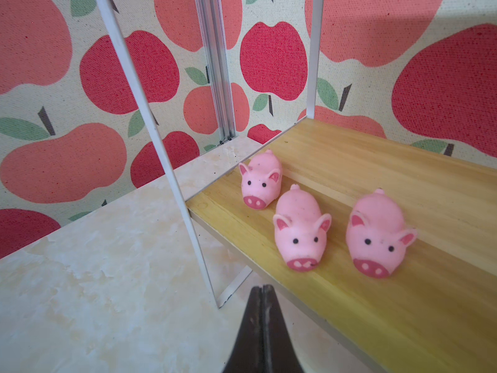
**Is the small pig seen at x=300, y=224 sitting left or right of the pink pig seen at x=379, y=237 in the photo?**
Left

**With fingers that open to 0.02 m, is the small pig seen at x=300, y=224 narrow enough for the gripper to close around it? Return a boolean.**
False

